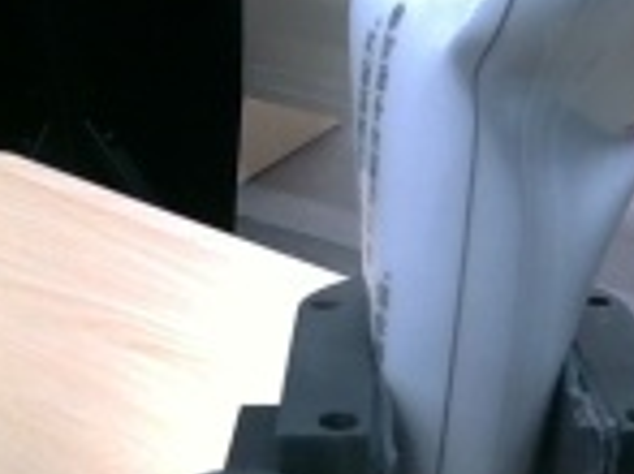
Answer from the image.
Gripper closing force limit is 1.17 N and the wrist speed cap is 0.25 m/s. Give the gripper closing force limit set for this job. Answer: 1.17 N
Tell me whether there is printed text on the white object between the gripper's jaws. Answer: Yes, there is dark printed text along the white object.
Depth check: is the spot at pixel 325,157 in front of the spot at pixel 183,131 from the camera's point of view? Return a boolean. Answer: False
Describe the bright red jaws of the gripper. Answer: The gripper's jaws are dark grey or black, not red.
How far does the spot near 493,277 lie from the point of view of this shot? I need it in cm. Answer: 8 cm.
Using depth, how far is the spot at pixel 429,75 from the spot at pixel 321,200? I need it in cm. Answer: 198 cm.
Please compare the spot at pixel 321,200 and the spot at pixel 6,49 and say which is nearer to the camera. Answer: The spot at pixel 6,49.
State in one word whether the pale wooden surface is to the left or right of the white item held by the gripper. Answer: Left
